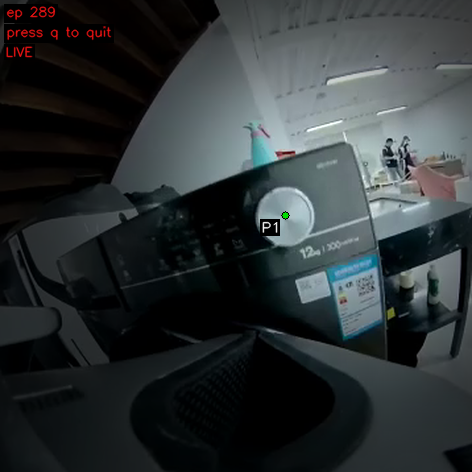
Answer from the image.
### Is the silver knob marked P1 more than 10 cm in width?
Nope.

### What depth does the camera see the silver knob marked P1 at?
21.4 cm.

